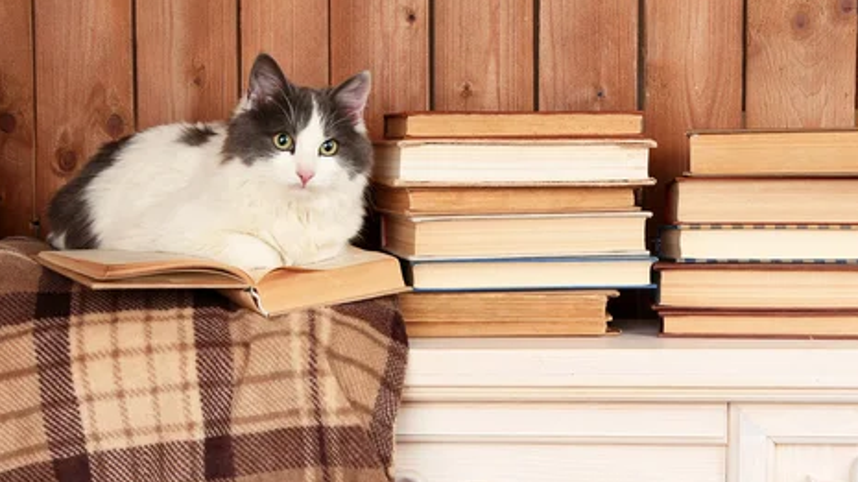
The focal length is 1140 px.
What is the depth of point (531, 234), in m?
1.134
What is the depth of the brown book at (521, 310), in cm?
113.6
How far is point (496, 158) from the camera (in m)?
1.128
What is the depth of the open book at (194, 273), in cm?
102.2
